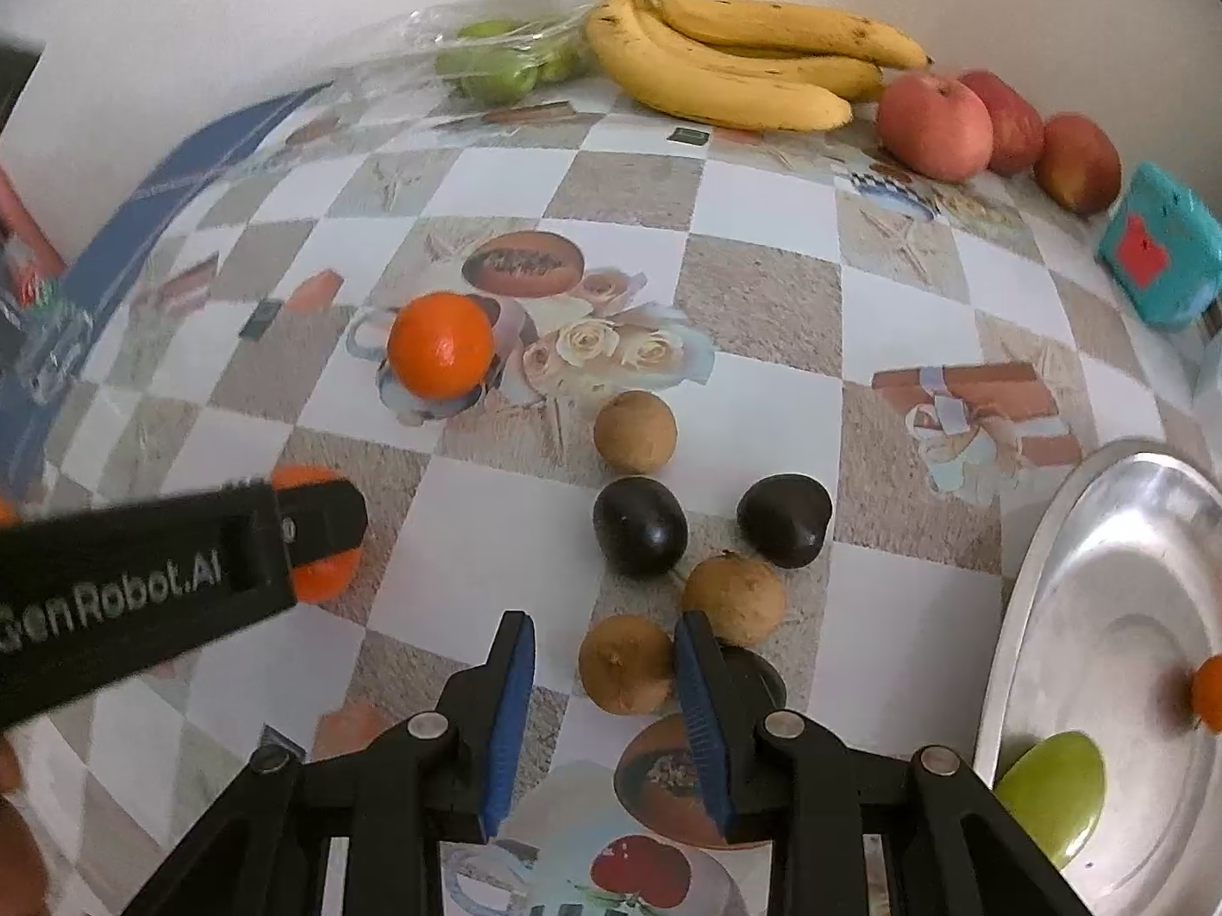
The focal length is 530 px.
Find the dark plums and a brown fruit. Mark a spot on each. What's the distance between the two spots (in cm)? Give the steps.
Dark plums: pixel (638, 524), depth ≈ 13.3 cm
Brown fruit: pixel (624, 663), depth ≈ 12.3 cm
Gap in the image plane ≈ 3.3 cm
Depth gap = 13.3 − 12.3 = 1.0 cm
Straight-line distance = √(gap in the image plane² + depth gap²) = √(3.3² + 1.0²) = 3.4 cm
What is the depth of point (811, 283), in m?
0.190
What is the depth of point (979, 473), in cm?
15.4
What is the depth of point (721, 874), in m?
0.114
